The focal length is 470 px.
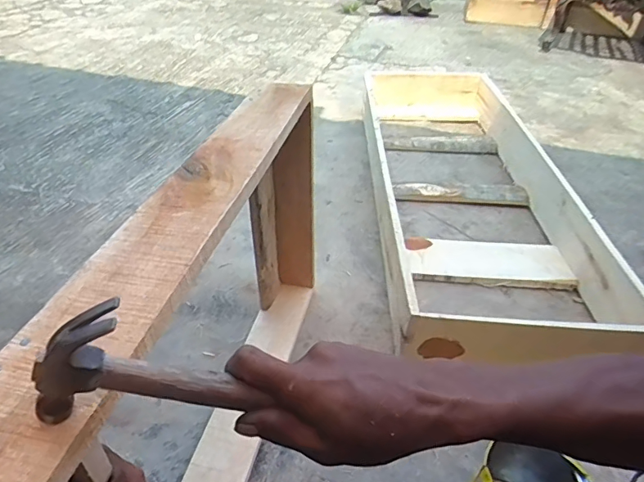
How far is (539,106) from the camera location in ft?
6.960

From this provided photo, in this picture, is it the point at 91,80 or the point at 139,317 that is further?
the point at 91,80

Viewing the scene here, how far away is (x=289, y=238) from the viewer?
3.301 feet

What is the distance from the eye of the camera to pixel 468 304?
3.621 ft

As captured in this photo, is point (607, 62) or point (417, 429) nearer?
point (417, 429)

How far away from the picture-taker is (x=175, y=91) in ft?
6.708

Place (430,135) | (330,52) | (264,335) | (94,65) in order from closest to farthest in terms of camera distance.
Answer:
1. (264,335)
2. (430,135)
3. (94,65)
4. (330,52)

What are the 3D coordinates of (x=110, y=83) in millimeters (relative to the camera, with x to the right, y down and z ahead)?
(-944, -701, 2058)

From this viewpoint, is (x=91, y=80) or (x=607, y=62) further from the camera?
(x=607, y=62)

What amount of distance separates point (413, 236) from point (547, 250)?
334 mm

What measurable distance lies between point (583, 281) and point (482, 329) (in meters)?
0.394

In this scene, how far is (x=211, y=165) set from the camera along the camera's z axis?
1.887 ft

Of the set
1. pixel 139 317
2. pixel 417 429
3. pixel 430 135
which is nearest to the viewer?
pixel 417 429

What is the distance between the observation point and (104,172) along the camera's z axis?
1.461 metres

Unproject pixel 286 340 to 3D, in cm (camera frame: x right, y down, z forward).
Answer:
(-7.5, 20.8, 97.6)

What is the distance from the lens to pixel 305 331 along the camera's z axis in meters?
1.013

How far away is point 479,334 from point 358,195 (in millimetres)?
674

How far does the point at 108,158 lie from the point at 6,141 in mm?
377

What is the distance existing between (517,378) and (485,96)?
1718 mm

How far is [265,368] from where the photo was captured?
0.970 ft

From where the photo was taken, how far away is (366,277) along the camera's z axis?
1.182m

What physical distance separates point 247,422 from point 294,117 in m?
0.531

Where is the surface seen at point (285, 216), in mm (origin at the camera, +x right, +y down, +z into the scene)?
(-76, -50, 976)
